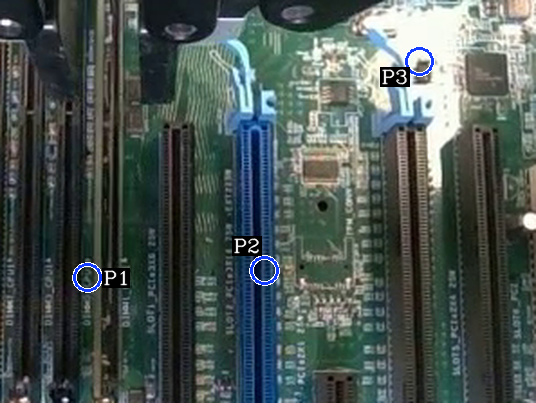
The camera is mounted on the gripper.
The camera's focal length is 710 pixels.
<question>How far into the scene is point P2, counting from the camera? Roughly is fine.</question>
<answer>roughly 18cm</answer>
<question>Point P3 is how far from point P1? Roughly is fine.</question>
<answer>roughly 11cm</answer>
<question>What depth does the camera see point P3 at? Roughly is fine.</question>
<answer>roughly 21cm</answer>
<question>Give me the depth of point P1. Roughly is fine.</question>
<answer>roughly 18cm</answer>
